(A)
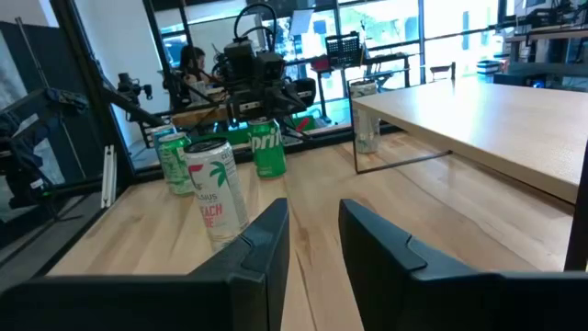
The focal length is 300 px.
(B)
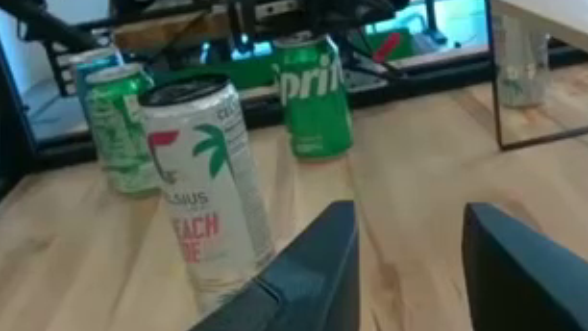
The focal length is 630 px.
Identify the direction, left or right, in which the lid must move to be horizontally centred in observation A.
right

